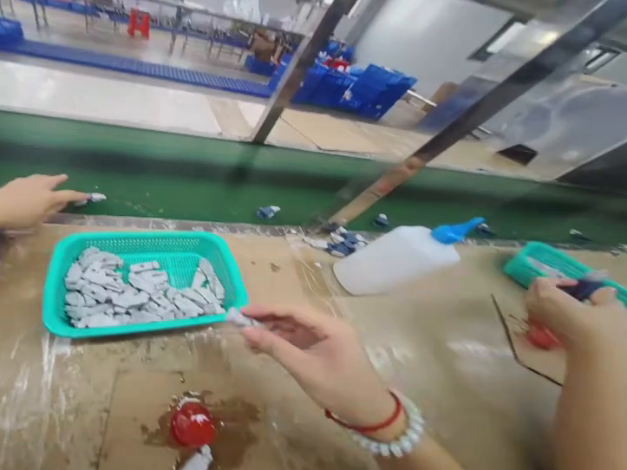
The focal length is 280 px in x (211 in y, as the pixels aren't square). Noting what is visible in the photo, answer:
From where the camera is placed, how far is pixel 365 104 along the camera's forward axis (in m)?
4.138

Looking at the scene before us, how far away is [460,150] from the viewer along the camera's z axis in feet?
4.717

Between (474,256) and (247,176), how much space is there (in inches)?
21.54

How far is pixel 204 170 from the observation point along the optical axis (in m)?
0.678

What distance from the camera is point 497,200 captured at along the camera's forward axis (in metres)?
1.599

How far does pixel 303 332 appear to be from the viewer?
0.863ft

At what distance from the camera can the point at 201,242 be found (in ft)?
1.218

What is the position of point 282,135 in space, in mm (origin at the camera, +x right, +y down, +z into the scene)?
(-90, -418, 898)

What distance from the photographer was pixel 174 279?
0.339 meters

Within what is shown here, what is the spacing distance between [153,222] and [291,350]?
0.993 feet

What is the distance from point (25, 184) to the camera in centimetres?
22.6

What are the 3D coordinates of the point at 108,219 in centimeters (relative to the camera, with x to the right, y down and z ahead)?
(-29.7, -2.7, 34.2)

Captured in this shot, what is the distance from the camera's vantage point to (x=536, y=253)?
33.23 inches

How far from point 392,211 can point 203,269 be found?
0.905 m

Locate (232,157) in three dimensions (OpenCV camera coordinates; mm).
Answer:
(-208, -279, 729)
